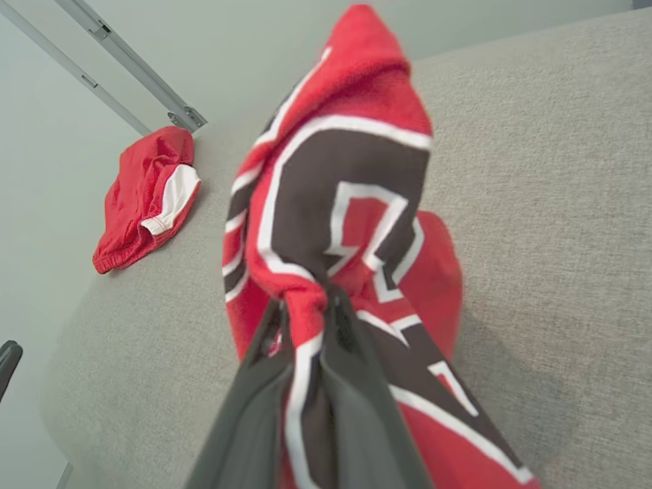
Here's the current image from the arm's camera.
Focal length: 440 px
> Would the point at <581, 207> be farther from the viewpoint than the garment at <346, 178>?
Yes
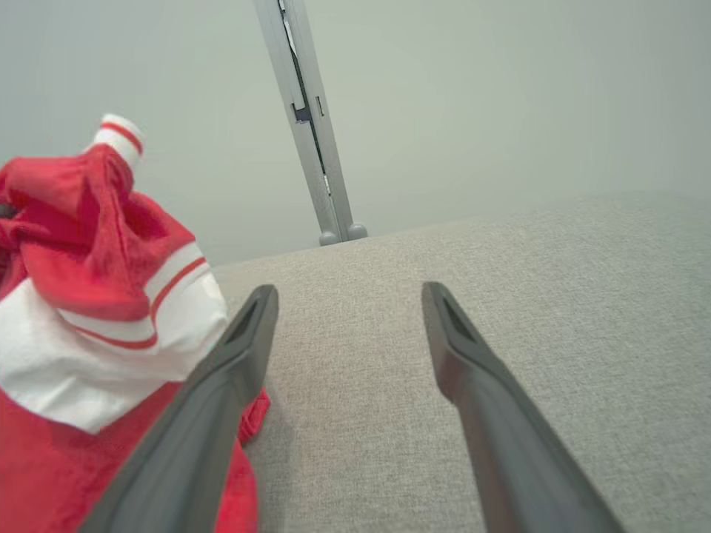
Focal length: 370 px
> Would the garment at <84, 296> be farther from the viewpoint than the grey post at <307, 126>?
No
